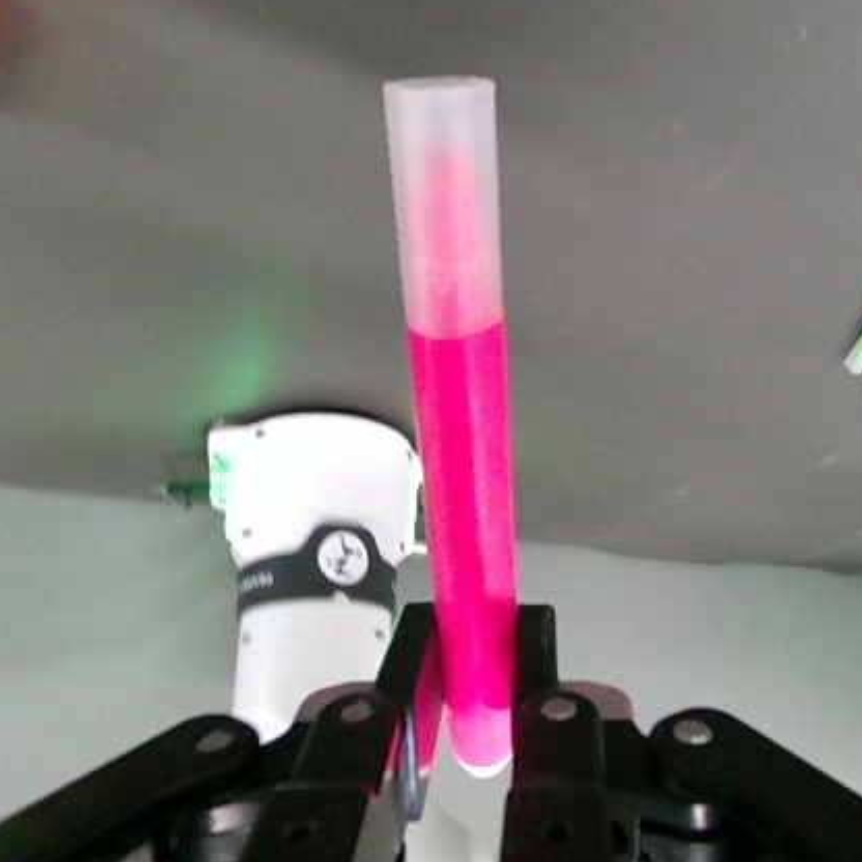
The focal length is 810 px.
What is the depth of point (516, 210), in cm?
44.5
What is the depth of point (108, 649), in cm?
69.8
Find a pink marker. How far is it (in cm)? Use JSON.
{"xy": [438, 119], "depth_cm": 10.7}
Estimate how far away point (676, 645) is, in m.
1.002
